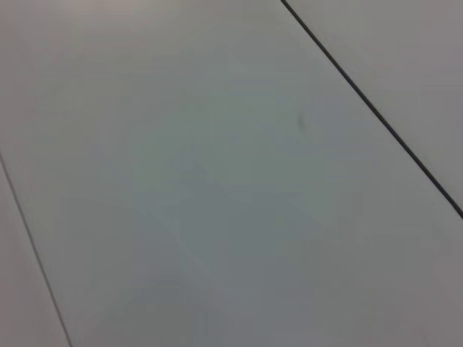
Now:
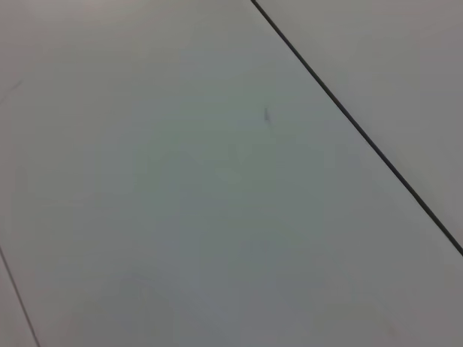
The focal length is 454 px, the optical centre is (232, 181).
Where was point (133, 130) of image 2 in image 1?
[166, 135]
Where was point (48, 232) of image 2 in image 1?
[83, 234]
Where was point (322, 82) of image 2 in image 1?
[357, 88]
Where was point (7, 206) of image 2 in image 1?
[43, 209]
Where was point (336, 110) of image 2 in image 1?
[371, 116]
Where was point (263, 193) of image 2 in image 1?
[296, 199]
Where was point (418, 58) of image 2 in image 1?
[456, 64]
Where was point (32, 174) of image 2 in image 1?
[68, 178]
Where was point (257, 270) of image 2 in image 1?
[289, 277]
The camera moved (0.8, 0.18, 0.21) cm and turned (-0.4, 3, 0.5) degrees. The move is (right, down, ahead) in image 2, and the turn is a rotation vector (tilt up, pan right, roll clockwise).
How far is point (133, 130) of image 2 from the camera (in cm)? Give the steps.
Same point in image 1: (166, 135)
Lens distortion: small
Without the rotation = (166, 135) rotated by (0.4, -3, -0.5) degrees = (141, 132)
Shift in x = 141 - 133 = 8 px, too small to triangulate
Estimated depth ≈ 46.7 cm
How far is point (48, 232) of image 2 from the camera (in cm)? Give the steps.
Same point in image 1: (83, 234)
Lens distortion: small
Without the rotation = (83, 234) rotated by (0.4, -3, -0.5) degrees = (57, 233)
Shift in x = 57 - 48 = 9 px, too small to triangulate
Estimated depth ≈ 49.5 cm
